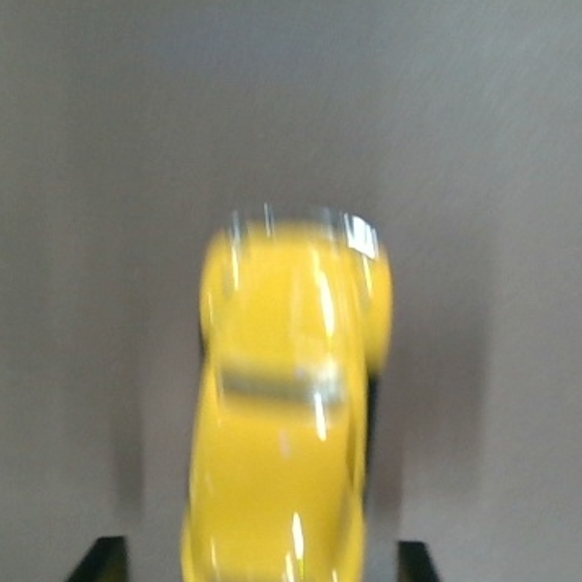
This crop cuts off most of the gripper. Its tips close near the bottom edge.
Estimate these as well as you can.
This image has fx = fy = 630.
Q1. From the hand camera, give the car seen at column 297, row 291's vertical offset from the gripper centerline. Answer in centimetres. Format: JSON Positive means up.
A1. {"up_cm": 7}

